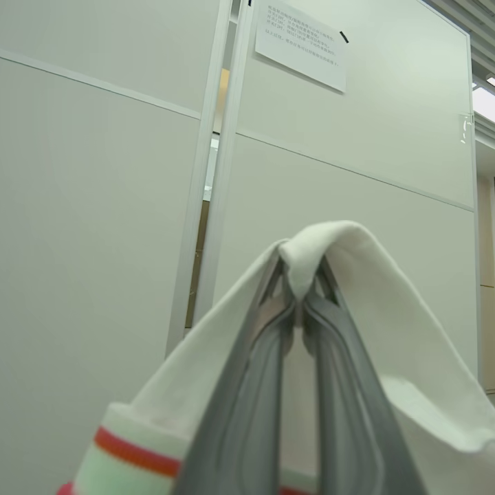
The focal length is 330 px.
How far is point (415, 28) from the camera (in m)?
1.197
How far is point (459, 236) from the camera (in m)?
1.186
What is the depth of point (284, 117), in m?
0.867
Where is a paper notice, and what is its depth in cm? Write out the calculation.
Position in the image: (300, 45)
Edges: (255, 20), (345, 63)
Apparent span = √((345 - 255)² + (63 - 20)²) = 100 px
True span ≈ 29.0 cm
Distance = focal length × true span / apparent span = 330 × 29.0 / 100 = 95.7 cm
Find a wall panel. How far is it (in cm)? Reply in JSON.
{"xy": [20, 207], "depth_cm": 58.1}
